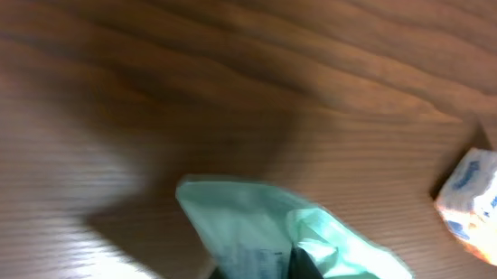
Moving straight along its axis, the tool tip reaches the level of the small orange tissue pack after 79 mm.
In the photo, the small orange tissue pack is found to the right of the gripper.
